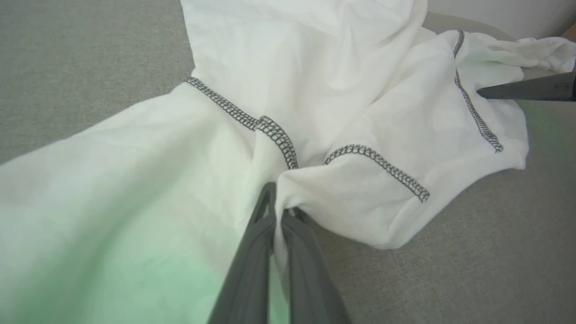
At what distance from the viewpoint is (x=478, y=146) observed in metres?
0.167

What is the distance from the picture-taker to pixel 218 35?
0.171 m

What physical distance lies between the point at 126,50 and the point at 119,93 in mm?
51

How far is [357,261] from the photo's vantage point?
123 mm

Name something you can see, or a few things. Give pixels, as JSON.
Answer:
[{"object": "dark zigzag seams", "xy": [279, 139]}]

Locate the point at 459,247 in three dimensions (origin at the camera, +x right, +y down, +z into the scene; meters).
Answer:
(0.112, 0.059, 0.140)

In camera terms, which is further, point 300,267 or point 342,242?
point 342,242

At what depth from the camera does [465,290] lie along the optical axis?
0.129 metres

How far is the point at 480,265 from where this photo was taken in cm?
13.8

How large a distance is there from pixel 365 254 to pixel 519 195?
6.10 inches

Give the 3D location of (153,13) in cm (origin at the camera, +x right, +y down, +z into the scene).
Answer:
(-12.8, -13.9, 20.7)

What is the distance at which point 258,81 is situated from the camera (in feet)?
0.494

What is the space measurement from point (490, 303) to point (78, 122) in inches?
10.74

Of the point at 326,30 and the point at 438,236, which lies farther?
the point at 326,30

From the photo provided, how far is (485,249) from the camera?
0.470 ft

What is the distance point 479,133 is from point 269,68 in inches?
7.03

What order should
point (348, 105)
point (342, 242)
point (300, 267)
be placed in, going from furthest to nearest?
point (348, 105) → point (342, 242) → point (300, 267)

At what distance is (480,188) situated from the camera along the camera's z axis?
16.5cm
